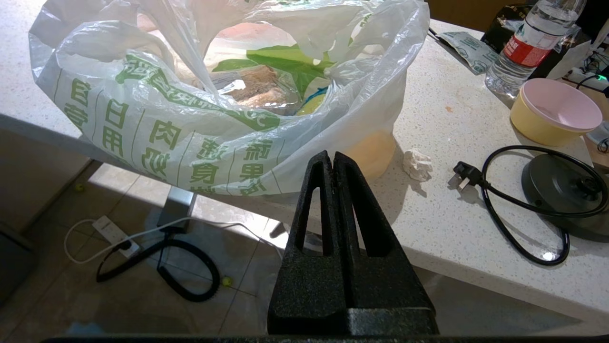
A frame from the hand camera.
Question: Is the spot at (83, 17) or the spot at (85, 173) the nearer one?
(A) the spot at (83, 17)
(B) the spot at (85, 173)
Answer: (A) the spot at (83, 17)

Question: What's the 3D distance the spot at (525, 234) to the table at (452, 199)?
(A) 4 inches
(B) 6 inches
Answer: (A) 4 inches

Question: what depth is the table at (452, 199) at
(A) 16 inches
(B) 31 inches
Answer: (A) 16 inches

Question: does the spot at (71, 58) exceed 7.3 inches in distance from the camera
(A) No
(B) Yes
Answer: (B) Yes

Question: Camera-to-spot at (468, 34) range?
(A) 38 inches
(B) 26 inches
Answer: (B) 26 inches

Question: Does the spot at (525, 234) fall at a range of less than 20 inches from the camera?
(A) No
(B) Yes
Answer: (B) Yes

